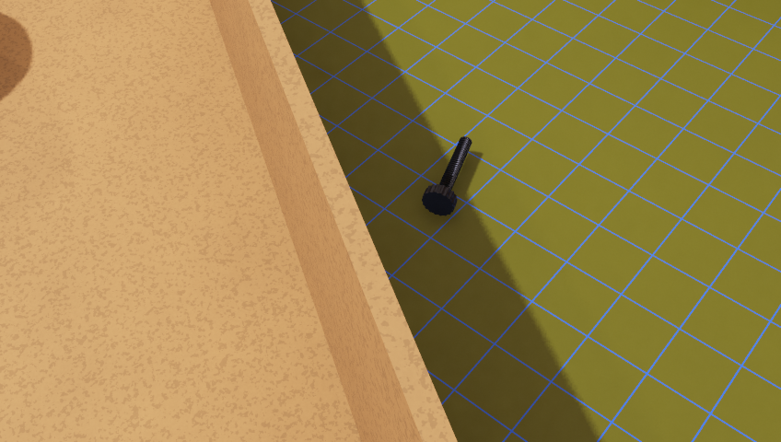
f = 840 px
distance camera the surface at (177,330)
8.4 inches
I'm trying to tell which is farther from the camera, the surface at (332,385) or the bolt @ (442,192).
The bolt @ (442,192)
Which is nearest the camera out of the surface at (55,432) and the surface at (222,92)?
The surface at (55,432)
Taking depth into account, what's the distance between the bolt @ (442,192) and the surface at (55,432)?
4.5 inches
